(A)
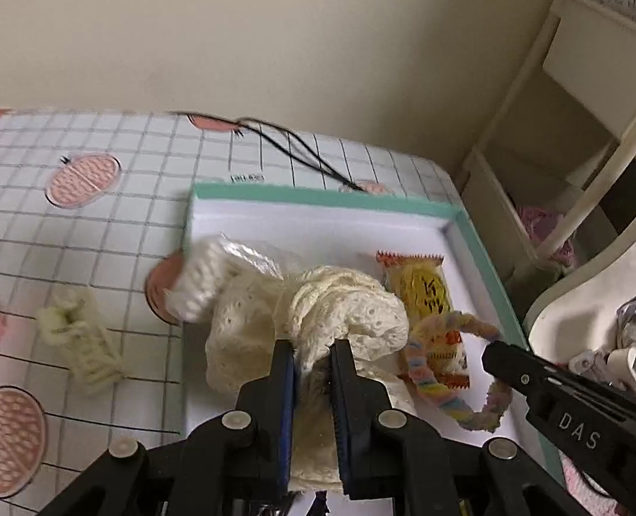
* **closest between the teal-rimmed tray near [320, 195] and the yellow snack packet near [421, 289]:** the yellow snack packet
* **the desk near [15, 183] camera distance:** 8.9 inches
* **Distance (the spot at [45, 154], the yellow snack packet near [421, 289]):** 13.4 inches
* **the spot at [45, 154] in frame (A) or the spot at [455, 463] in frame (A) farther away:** the spot at [45, 154] in frame (A)
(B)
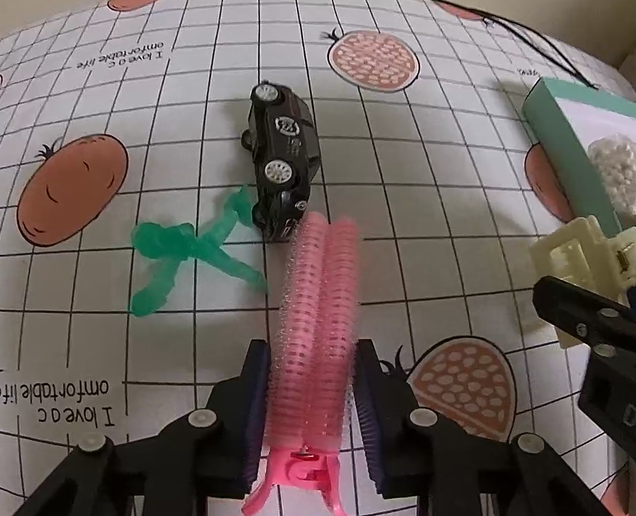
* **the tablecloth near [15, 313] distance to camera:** 4.9 inches
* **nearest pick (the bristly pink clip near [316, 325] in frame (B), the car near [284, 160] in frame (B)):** the bristly pink clip
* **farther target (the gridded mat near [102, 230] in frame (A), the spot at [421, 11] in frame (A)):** the spot at [421, 11] in frame (A)
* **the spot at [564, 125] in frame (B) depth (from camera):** 6.9 inches
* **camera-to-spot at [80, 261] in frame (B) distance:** 5.4 inches
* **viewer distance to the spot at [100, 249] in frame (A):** 8.6 inches
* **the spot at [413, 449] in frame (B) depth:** 2.8 inches
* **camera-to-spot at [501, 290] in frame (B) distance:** 6.2 inches
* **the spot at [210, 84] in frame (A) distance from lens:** 15.1 inches
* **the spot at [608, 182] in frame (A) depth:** 9.9 inches
